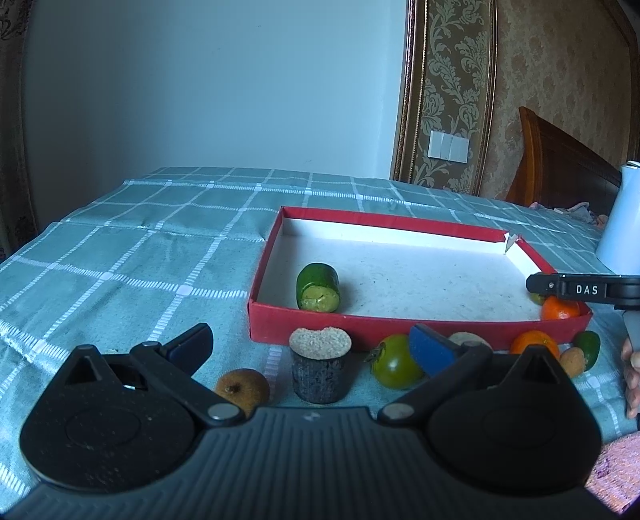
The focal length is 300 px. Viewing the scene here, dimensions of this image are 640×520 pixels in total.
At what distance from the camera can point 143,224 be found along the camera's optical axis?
13.82 inches

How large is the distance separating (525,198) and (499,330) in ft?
3.731

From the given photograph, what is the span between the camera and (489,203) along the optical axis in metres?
0.642

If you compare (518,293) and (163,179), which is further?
(163,179)

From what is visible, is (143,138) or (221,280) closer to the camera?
(221,280)

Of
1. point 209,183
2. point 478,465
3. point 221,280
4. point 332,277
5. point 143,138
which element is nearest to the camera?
point 478,465

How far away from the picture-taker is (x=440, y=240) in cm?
35.2

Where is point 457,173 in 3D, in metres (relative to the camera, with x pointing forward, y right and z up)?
(0.936, 0.515, 0.281)

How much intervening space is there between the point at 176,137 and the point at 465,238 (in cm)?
79.6

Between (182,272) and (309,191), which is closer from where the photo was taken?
(182,272)

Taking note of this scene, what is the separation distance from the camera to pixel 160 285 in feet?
0.798

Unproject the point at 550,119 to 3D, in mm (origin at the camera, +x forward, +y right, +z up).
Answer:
(997, 1182, 664)

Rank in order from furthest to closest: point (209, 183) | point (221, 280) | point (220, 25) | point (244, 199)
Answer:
point (220, 25) → point (209, 183) → point (244, 199) → point (221, 280)

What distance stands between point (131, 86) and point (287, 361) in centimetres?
89.3

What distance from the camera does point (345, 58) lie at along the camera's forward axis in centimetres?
75.7

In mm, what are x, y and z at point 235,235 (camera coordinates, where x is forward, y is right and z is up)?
(349, -90, 22)

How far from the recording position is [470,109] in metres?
0.840

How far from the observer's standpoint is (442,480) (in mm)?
38

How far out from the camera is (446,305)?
250 millimetres

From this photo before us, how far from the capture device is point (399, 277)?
0.286m

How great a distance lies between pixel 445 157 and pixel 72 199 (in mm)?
1258

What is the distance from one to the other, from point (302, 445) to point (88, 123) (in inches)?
39.79

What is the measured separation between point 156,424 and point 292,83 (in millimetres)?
896
